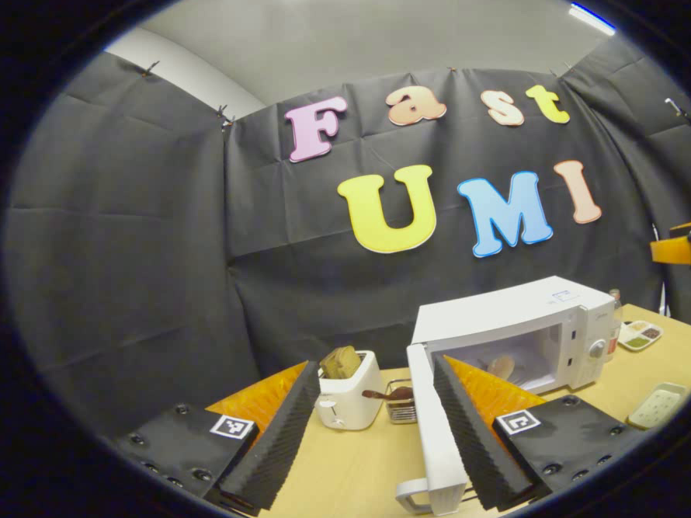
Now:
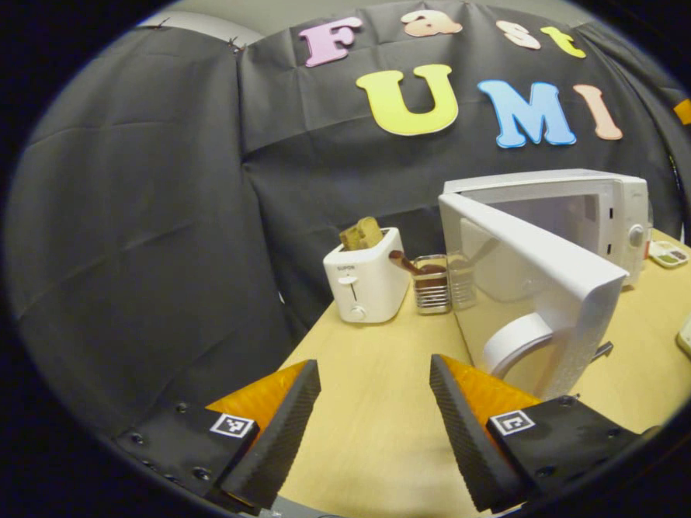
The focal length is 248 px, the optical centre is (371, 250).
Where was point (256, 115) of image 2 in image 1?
[241, 214]
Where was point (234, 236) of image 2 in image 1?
[221, 341]
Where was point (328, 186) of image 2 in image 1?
[310, 299]
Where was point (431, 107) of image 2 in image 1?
[410, 220]
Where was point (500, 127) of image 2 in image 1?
[477, 235]
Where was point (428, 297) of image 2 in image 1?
[399, 412]
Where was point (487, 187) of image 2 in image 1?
[455, 335]
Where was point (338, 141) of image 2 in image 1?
[319, 255]
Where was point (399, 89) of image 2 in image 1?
[379, 198]
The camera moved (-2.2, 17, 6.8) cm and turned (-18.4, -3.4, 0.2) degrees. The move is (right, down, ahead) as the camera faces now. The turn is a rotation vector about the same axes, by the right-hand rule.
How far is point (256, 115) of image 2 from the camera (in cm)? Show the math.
Same point in image 1: (241, 214)
Lens distortion: too large to triangulate
Depth ≈ 78.0 cm
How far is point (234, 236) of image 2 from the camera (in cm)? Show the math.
Same point in image 1: (221, 341)
Lens distortion: too large to triangulate
Depth ≈ 74.4 cm
